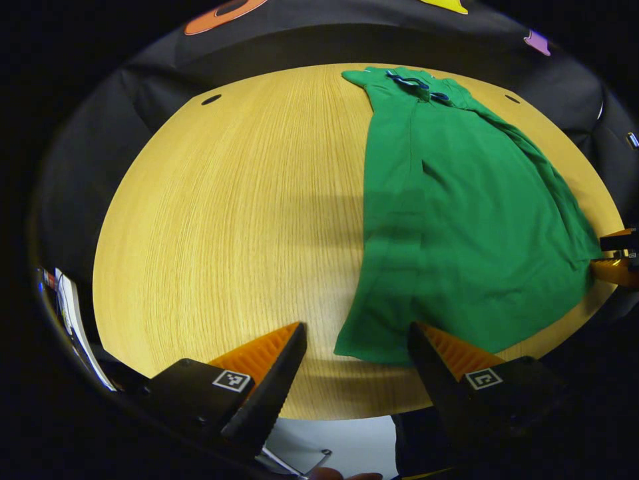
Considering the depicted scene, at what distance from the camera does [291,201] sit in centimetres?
21.3

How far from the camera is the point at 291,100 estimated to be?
0.311 meters

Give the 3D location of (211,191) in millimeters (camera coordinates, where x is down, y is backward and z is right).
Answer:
(-70, -243, -142)

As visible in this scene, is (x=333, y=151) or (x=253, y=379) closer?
(x=253, y=379)

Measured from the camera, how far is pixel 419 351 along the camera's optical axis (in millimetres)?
118

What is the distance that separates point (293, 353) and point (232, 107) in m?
0.501

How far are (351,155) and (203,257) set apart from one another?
209mm

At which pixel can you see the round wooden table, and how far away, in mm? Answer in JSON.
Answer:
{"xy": [221, 220], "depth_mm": 220}

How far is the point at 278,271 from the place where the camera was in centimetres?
18.7

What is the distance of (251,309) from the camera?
177 mm

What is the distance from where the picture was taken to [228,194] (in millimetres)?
234

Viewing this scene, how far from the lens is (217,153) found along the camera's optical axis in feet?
0.906

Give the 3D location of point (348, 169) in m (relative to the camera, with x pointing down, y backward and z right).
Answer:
(-0.088, -0.218, 0.029)

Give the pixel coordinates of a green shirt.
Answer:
(468, 220)

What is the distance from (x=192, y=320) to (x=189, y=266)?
66 millimetres

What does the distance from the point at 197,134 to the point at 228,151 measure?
152 millimetres

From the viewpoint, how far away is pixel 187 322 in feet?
0.598

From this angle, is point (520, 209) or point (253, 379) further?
point (520, 209)

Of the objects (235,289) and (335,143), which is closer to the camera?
(235,289)
